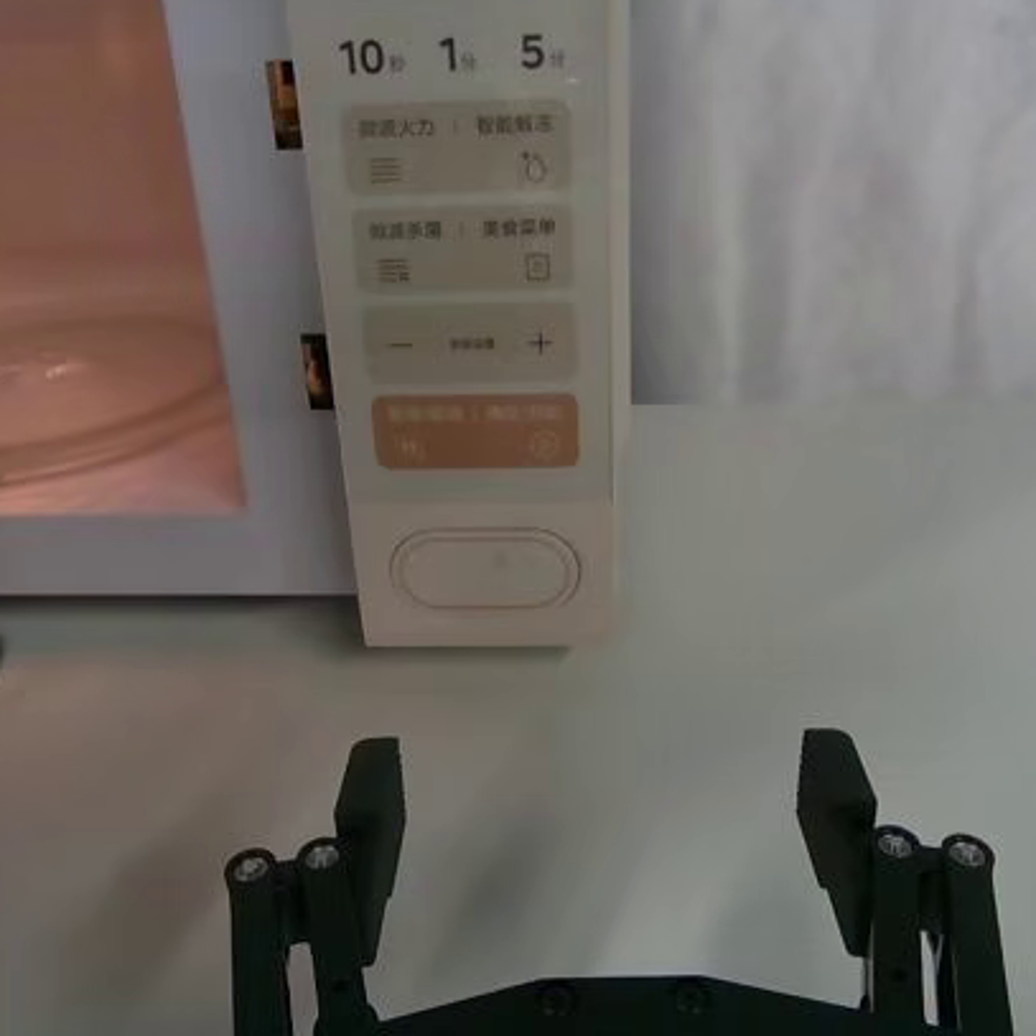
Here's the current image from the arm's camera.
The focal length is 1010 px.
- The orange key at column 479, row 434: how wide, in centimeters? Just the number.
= 2.2
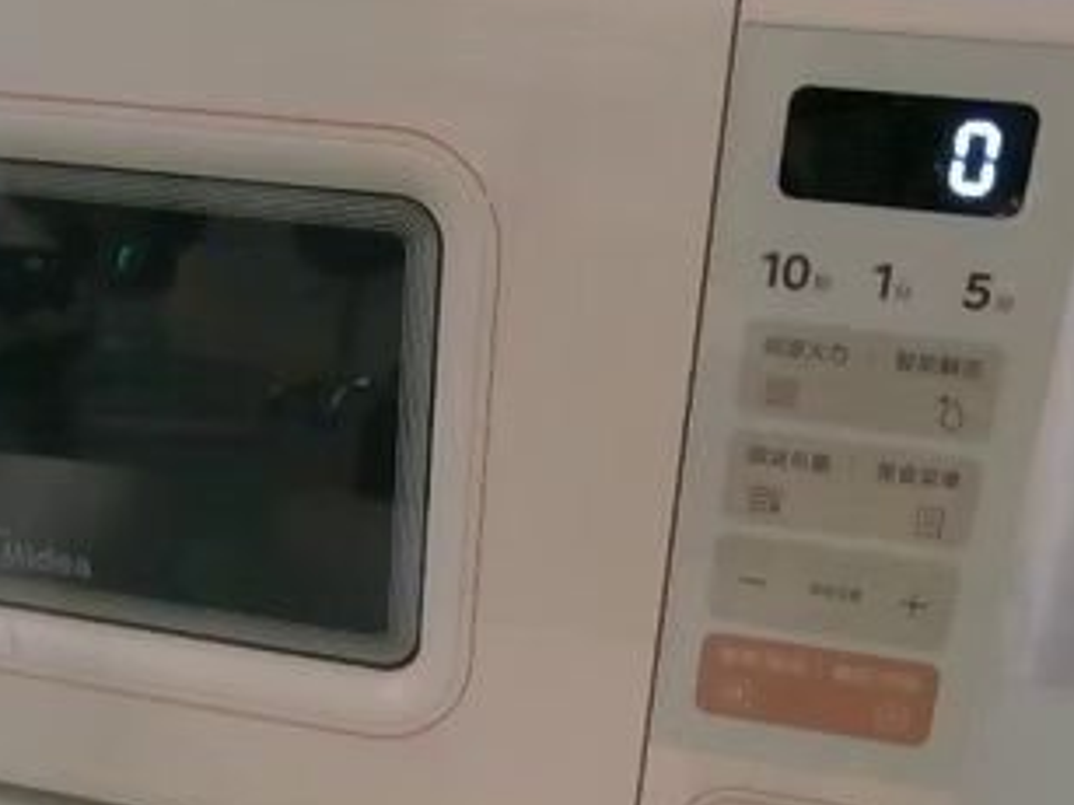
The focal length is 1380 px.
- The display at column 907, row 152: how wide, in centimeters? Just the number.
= 2.4
